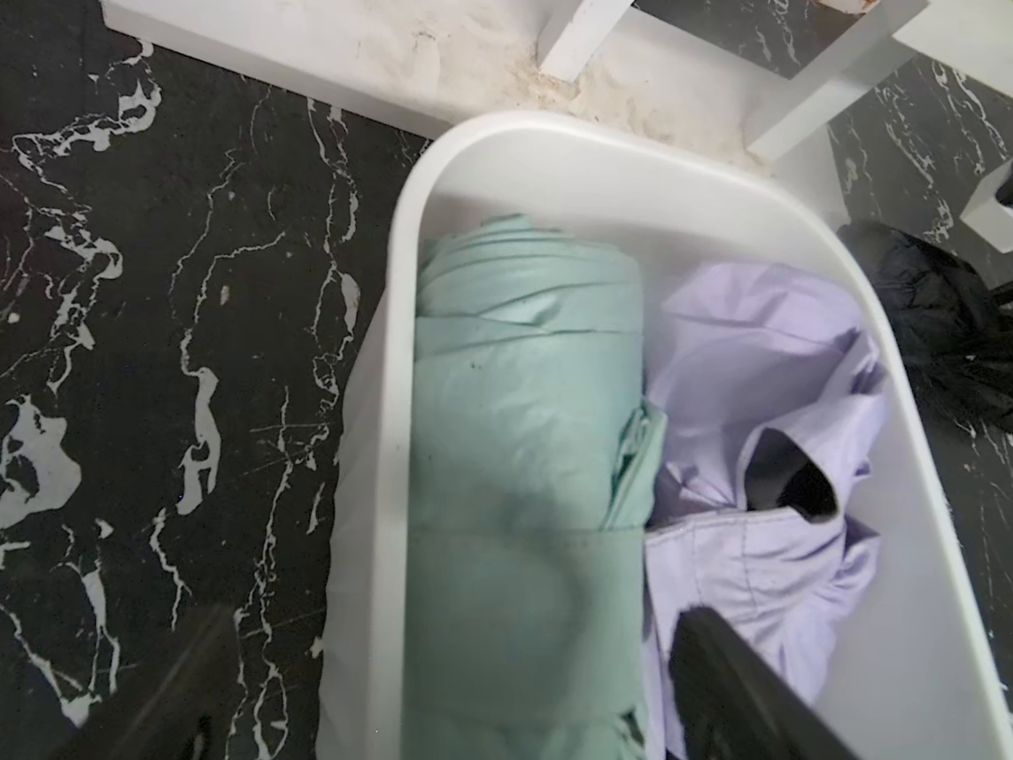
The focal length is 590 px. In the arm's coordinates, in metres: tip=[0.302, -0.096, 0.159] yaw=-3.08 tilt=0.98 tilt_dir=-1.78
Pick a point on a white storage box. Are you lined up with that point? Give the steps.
White storage box: at (911, 701)
Going straight down, the gripper lands at: (311, 625)
Offset right in the image: about 0.141 m
Offset up in the image: about -0.017 m
Image right, in the arm's axes = (cos(yaw), sin(yaw)) = (cos(-3.08), sin(-3.08)) = (-0.998, -0.062)
Image up, in the arm's axes = (-sin(yaw), cos(yaw)) = (0.062, -0.998)
Move = offset right * image right + offset up * image up = 0.141 * (-0.998, -0.062) + (-0.017) * (0.062, -0.998) = (-0.142, 0.008) m
Goal = tip + move = (0.302, -0.096) + (-0.142, 0.008) = (0.160, -0.088) m
Length of the move = sqrt((-0.142)^2 + 0.008^2) = 0.142 m
Lined up (within 0.02 m)? 0.142 >= 0.02, so no
